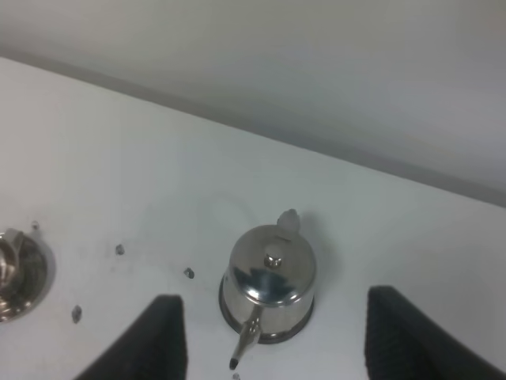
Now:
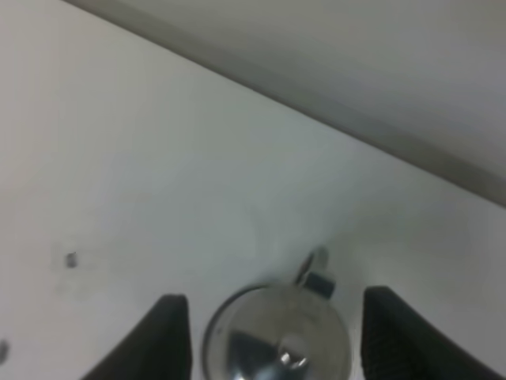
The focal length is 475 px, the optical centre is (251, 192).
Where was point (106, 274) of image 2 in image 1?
[144, 257]
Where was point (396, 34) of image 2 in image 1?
[326, 73]
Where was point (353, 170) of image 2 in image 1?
[316, 172]
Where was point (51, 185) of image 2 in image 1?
[101, 203]
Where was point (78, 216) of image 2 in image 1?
[121, 221]
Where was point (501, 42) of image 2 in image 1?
[392, 65]
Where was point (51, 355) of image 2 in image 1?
[110, 313]
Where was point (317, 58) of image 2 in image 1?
[280, 102]
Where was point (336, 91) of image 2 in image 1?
[299, 124]
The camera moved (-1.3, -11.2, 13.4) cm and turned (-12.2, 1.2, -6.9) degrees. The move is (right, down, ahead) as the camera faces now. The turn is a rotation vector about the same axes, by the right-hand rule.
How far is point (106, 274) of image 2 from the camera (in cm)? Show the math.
In image 1: (144, 257)
Lens distortion: small
Without the rotation = (144, 257) rotated by (12.2, -1.2, 6.9) degrees = (133, 142)
Parallax in y = 142 - 274 = -132 px
Pixels from centre = 142 - 192 = -50 px
Depth = (focal length * move down - pixels from centre * move ahead) / parallax = (475 * (-11.2) - (-50) * 13.4) / (-132) = (-5320 - (-670)) / (-132) = -4650 / (-132) = 35.2 cm
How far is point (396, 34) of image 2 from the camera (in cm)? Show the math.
In image 1: (326, 73)
Lens distortion: small
Without the rotation = (326, 73) rotated by (12.2, -1.2, 6.9) degrees = (343, -31)
Parallax in y = -31 - 34 = -65 px
Pixels from centre = -31 - 192 = -223 px
Depth = (focal length * move down - pixels from centre * move ahead) / parallax = (475 * (-11.2) - (-223) * 13.4) / (-65) = (-5320 - (-2988.2)) / (-65) = -2331.8 / (-65) = 35.9 cm
